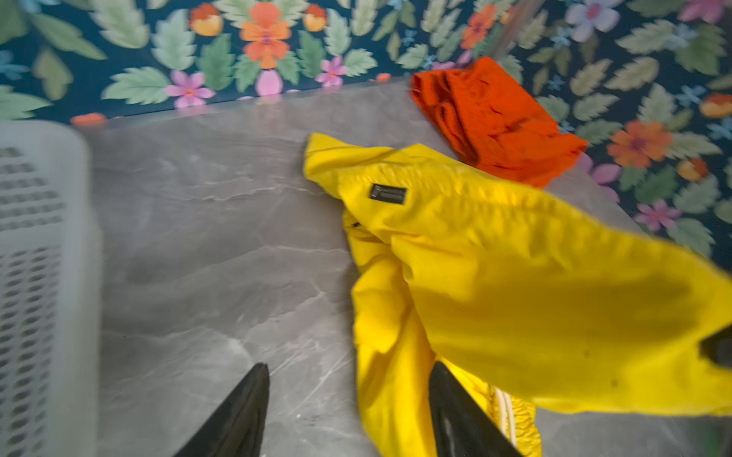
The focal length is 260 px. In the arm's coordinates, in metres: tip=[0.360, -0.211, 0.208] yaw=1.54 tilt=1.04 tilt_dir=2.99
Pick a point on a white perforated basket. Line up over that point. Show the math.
White perforated basket: pixel (57, 162)
Spot straight below the gripper: (307, 394)
Gap right in the picture ≈ -0.229 m
Gap up in the picture ≈ 0.154 m
Picture right, in the arm's axes = (cos(yaw), sin(yaw)) = (cos(1.54), sin(1.54)) = (0.031, 1.000)
Picture up, in the arm's axes = (-sin(yaw), cos(yaw)) = (-1.000, 0.031)
Move = gap right * picture right + gap up * picture up = -0.229 * (0.031, 1.000) + 0.154 * (-1.000, 0.031) = (-0.161, -0.224) m
New position = tip + move = (0.360, -0.211) + (-0.161, -0.224) = (0.199, -0.435) m
Distance to move = sqrt((-0.161)^2 + (-0.224)^2) = 0.276 m
Already lined up (within 0.02 m)? 0.276 >= 0.02, so no
